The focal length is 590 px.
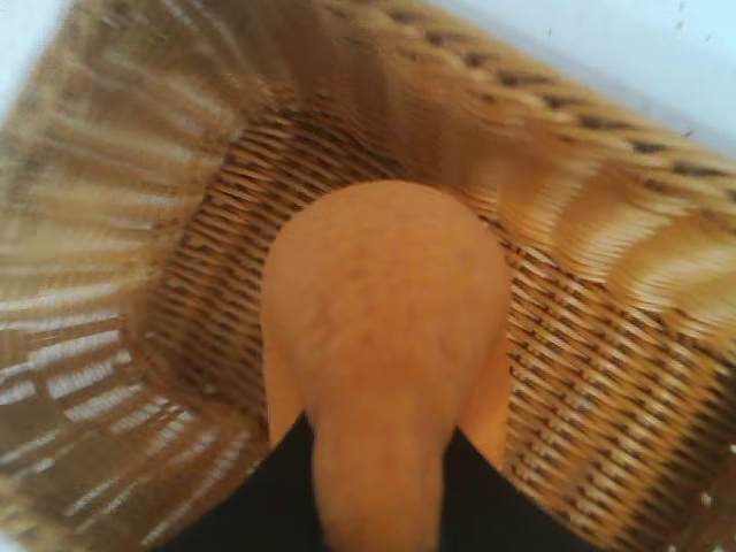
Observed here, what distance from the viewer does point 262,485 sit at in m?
0.08

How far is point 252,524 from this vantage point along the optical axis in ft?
0.22

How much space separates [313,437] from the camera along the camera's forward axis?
9.1 cm

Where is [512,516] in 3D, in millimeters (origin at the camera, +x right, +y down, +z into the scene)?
(17, 30, 72)

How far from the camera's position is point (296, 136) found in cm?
20.1

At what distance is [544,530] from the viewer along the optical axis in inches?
2.71

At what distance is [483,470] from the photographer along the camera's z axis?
0.273 ft

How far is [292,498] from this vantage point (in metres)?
0.07

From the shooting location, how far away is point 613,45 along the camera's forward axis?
0.18m

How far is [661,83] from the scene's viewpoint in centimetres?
18.1
